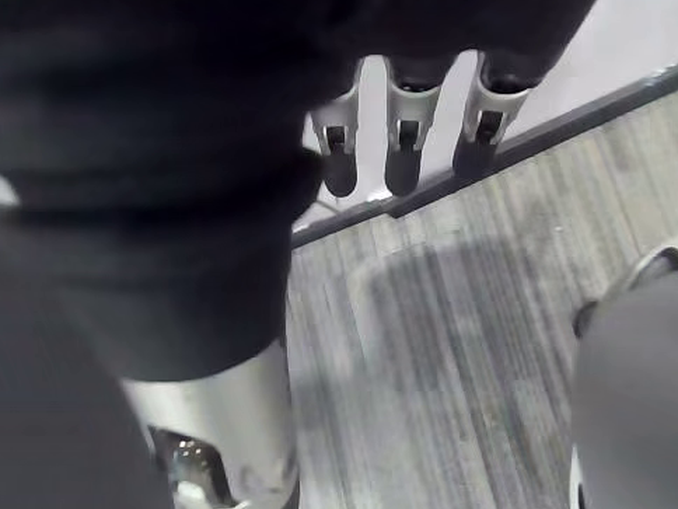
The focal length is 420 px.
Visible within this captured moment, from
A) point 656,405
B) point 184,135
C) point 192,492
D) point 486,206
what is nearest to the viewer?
point 184,135

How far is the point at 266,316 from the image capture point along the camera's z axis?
0.219ft

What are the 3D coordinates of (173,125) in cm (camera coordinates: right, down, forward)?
(-1.7, -1.3, 4.5)

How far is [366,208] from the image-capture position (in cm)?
47.9

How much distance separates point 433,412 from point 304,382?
0.740 feet

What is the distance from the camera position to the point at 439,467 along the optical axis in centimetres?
59.3

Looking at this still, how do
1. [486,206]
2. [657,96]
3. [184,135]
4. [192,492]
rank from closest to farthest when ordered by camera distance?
[184,135], [192,492], [657,96], [486,206]

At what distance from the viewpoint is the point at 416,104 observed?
13.0 cm

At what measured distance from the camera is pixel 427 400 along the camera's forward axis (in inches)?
24.32

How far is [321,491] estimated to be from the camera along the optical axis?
26.09 inches

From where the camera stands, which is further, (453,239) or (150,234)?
(453,239)

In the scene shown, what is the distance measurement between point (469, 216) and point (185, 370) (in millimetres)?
618

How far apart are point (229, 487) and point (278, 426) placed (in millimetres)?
14

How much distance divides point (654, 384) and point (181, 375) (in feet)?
0.48

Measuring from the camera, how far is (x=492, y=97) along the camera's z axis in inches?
4.91

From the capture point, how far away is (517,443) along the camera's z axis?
1.860 ft

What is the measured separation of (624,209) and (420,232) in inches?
10.52

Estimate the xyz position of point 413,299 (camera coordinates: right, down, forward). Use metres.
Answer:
(0.117, 0.070, 0.654)

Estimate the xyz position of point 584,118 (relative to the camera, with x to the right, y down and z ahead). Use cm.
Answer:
(25.8, -14.2, 45.9)

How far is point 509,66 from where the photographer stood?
0.334 ft

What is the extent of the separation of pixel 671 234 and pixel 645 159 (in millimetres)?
104

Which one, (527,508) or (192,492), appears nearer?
(192,492)
